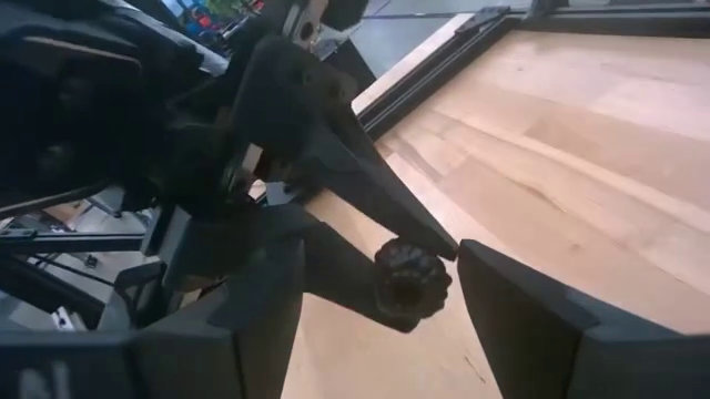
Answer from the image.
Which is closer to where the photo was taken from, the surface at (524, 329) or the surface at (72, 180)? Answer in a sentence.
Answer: The surface at (524, 329) is closest.
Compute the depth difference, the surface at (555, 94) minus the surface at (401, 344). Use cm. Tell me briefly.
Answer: 9 cm farther.
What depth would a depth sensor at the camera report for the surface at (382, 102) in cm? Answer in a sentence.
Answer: The depth is 54 cm.
